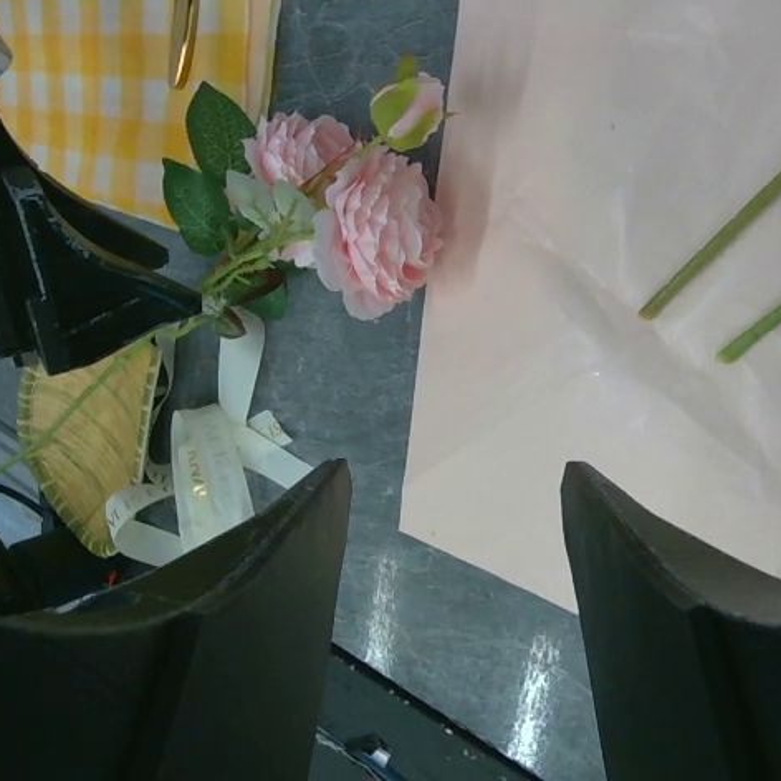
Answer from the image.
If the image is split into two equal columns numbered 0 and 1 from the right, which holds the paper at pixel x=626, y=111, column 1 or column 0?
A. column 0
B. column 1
A
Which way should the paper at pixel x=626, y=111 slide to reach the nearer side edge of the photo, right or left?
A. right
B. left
A
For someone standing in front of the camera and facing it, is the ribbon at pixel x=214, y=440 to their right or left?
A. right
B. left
A
